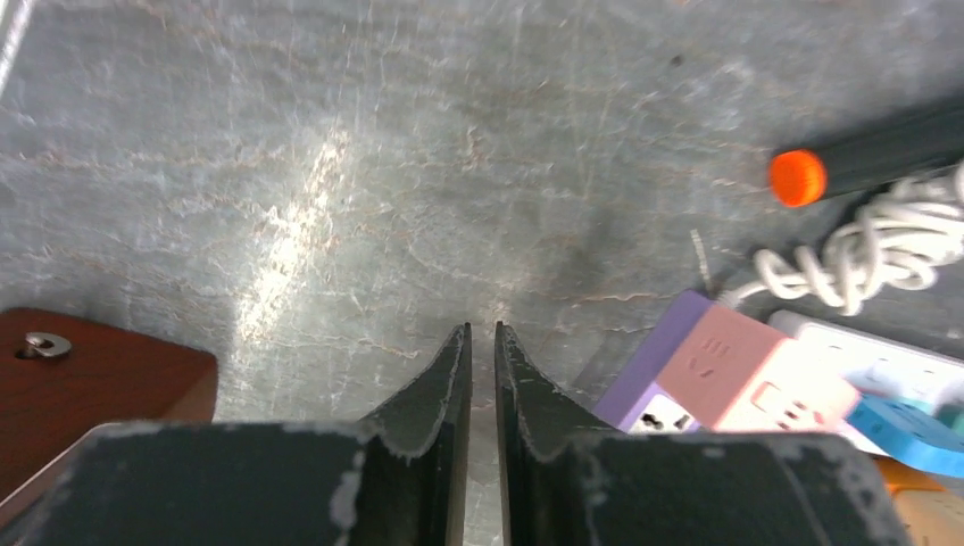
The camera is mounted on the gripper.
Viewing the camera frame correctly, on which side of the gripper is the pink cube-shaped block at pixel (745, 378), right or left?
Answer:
right
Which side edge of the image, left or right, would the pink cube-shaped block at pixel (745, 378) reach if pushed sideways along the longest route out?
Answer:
left
